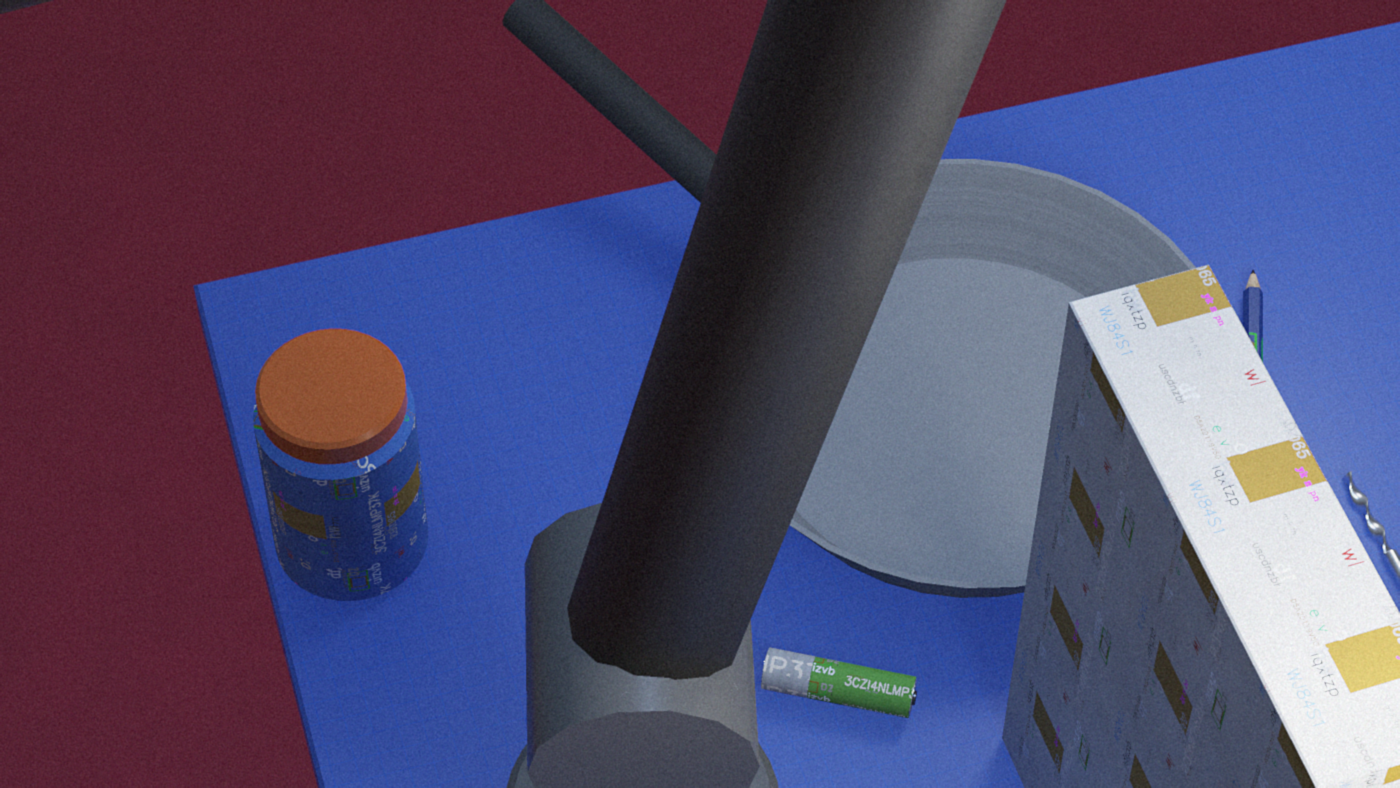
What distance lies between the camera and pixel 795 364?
1.070 m

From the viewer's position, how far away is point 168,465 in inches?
93.87

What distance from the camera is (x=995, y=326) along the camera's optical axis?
155.0 cm

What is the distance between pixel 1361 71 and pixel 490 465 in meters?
0.488

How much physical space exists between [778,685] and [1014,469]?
0.529ft

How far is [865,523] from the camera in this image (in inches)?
58.43

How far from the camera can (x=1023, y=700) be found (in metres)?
1.374

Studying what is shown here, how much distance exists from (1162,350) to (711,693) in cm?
21.2

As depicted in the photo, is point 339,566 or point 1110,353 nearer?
point 1110,353

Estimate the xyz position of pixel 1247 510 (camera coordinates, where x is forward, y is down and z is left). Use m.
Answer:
(1.124, 0.039, -0.185)

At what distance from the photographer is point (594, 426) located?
1.520 meters

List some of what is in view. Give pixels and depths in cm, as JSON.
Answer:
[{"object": "jar", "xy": [341, 464], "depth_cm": 138.0}]

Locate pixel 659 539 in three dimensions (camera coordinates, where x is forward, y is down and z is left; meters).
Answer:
(1.160, 0.051, 0.014)

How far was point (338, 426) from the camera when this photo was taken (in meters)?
1.372

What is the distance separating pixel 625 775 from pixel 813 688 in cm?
18.7

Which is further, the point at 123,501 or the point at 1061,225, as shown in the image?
the point at 123,501

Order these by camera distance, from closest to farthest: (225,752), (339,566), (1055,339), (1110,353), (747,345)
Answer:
(747,345)
(1110,353)
(339,566)
(1055,339)
(225,752)

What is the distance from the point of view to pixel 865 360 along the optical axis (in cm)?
153.8
